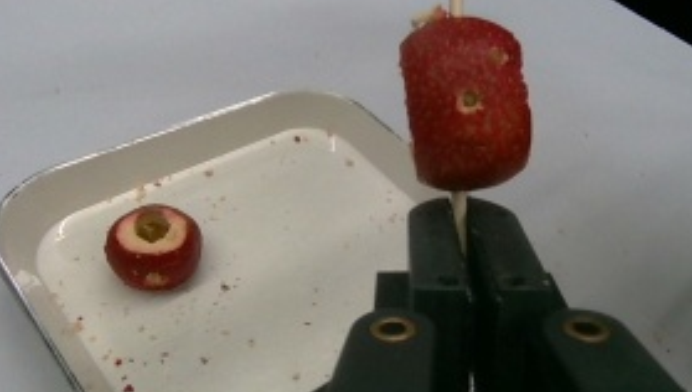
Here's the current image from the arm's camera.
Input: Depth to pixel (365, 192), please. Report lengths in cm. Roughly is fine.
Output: 23
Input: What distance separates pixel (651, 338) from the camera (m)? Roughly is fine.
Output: 0.21
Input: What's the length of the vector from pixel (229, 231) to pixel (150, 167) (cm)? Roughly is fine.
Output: 4
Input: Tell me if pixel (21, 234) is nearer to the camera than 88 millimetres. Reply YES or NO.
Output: NO.
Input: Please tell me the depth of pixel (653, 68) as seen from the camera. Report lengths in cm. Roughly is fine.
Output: 38
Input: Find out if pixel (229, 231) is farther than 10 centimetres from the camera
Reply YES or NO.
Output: YES.
